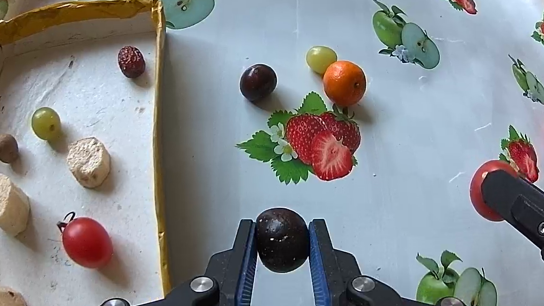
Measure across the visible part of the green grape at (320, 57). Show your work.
Actual span ≈ 2.5 cm
Edges: (310, 69), (329, 47)
Span in the image = √((329 − 310)² + (69 − 47)²) = 29 px
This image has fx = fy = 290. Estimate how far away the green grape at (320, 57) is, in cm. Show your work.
Distance = focal length × actual span ÷ span in the image = 290 × 2.5 ÷ 29 = 25.0 cm
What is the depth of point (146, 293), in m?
0.151
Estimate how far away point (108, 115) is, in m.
0.192
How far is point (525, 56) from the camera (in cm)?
34.9
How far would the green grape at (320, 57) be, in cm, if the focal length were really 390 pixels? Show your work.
Distance = focal length × actual span ÷ span in the image = 390 × 2.5 ÷ 29 = 33.6 cm
